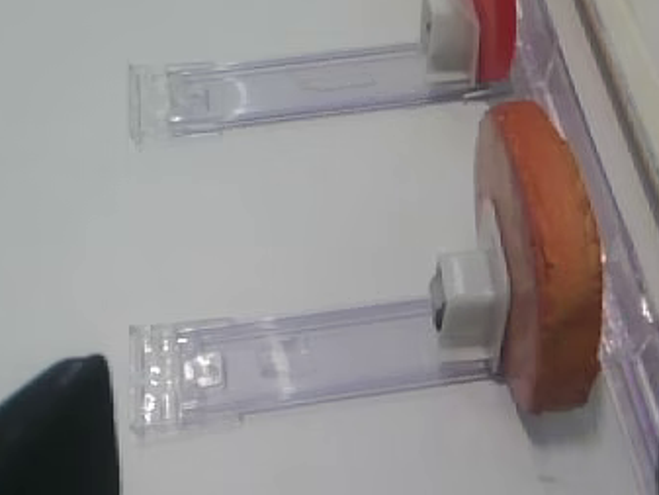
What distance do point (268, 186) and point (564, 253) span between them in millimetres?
142

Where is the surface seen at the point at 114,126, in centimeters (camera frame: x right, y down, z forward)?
(-8.2, -4.7, 37.0)

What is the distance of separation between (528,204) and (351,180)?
0.389ft

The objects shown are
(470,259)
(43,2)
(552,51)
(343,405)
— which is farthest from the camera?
(43,2)

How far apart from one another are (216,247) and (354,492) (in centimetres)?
9.8

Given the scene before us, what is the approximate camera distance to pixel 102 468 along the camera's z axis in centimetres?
11.8

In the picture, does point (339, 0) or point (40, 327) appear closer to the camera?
point (40, 327)

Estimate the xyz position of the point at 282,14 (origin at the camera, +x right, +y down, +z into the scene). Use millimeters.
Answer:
(-19, -96, 390)

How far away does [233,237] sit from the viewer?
0.34 m

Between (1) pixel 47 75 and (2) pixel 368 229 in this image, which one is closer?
(2) pixel 368 229

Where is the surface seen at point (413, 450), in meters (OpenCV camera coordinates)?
(0.026, 0.062, 0.301)

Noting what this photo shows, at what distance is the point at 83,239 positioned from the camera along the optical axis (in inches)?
13.72

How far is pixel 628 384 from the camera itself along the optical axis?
11.80 inches

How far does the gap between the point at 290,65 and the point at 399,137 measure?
5.6 centimetres

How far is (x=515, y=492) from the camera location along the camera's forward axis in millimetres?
291

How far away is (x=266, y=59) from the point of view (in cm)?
37.9

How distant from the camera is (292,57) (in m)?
0.38

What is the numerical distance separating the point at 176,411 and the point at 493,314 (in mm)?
109

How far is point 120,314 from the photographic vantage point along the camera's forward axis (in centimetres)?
33.4

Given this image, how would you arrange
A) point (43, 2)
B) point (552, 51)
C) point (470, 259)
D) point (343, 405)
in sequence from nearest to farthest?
point (470, 259), point (343, 405), point (552, 51), point (43, 2)

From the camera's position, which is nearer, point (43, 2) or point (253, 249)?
point (253, 249)

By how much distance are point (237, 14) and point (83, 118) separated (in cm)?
7.5

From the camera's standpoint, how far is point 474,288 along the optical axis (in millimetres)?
270
